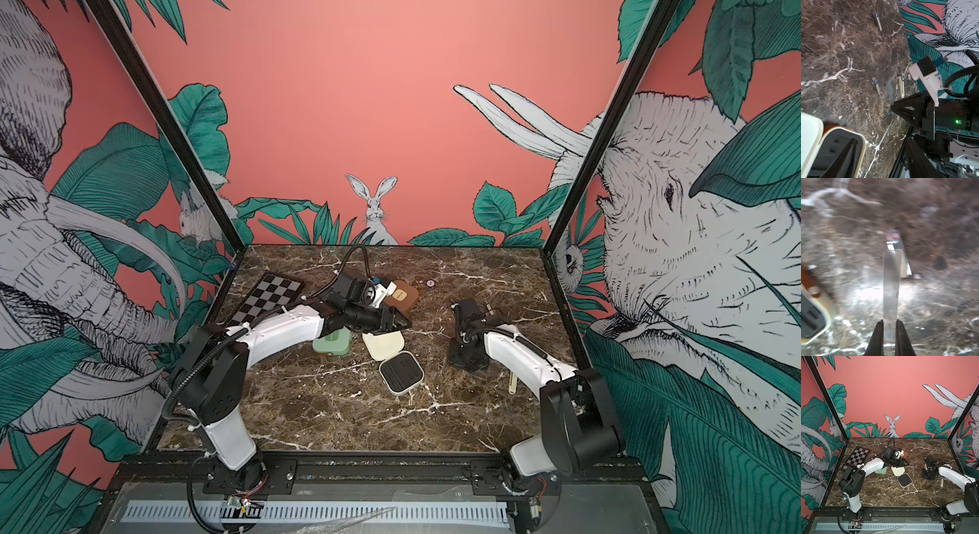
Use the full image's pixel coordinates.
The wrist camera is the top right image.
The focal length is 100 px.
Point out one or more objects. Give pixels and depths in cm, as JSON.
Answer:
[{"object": "clipper", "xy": [876, 87], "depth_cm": 28.9}]

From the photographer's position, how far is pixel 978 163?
0.327 meters

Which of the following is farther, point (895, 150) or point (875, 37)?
point (895, 150)

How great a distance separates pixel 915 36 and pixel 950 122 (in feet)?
1.607

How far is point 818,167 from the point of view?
0.511ft

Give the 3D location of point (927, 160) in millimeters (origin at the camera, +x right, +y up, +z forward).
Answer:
(24, -45, 70)

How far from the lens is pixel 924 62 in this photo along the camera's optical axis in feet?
0.653

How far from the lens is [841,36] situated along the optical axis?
21.0 cm

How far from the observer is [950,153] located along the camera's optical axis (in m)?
0.356

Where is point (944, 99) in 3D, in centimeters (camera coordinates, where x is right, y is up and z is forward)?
(11.3, -2.0, 22.1)

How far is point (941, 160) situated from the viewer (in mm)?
376

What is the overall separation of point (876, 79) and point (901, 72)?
169 mm

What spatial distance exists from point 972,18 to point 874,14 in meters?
0.409

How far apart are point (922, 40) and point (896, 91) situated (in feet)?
1.089

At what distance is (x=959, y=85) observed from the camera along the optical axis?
22.55 inches

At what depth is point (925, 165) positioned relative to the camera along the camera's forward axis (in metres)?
0.066

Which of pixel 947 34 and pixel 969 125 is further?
pixel 947 34

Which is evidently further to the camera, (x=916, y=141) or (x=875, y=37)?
(x=916, y=141)
